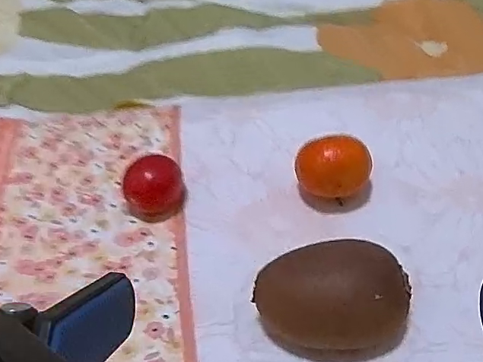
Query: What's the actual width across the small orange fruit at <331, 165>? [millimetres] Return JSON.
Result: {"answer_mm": 39}
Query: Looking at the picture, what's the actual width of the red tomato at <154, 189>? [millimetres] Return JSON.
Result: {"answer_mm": 32}
